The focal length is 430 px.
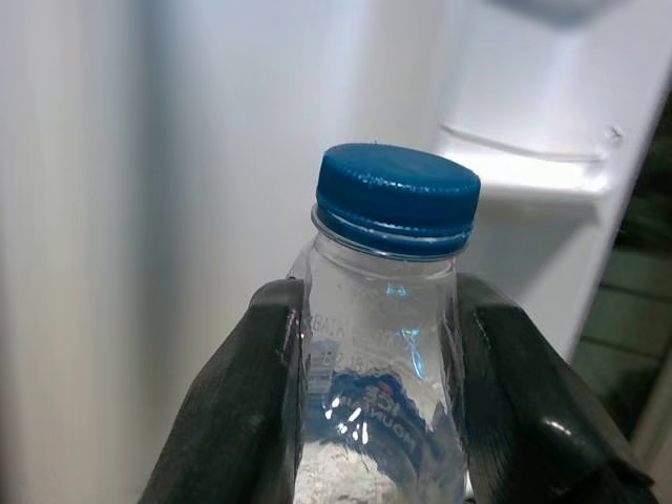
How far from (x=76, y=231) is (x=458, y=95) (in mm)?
186

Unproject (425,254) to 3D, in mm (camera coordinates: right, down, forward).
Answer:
(14, 0, 71)

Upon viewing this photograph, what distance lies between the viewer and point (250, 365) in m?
0.06

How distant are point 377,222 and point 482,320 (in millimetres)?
24

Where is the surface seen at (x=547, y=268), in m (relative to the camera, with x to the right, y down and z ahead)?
(0.137, 0.010, 0.282)

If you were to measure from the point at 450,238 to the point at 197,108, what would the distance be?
0.450ft

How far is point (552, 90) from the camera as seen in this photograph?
24.7cm

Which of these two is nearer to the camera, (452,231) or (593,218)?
(452,231)

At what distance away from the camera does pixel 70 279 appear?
0.16 m

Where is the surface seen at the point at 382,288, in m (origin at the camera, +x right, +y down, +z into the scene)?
(0.007, 0.006, 0.076)

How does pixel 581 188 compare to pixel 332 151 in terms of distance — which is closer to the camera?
pixel 332 151

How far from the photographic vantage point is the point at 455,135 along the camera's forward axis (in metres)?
0.22

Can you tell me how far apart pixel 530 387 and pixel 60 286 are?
0.535 feet

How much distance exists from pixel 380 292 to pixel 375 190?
0.76 inches

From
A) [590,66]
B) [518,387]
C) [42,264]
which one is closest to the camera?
[518,387]

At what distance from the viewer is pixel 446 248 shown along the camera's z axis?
71 mm

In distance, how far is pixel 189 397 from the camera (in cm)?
6.3

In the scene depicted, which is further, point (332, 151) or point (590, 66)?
point (590, 66)

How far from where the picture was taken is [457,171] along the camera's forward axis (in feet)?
0.24

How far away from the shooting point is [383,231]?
68 millimetres

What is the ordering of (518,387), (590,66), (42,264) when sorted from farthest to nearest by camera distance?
(590,66) → (42,264) → (518,387)

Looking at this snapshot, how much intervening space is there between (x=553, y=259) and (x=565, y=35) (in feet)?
0.44

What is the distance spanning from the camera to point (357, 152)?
78mm
